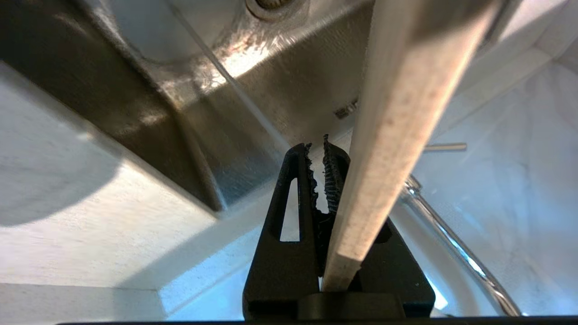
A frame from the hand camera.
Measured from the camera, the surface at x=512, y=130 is 55.7 centimeters away.
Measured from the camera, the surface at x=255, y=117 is 47.5 centimeters away.
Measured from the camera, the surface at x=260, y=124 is 47.0 centimeters away.
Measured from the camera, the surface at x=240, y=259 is 49.0 centimeters away.
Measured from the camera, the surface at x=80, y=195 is 22.8 centimeters away.
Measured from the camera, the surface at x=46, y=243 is 25.3 centimeters away.
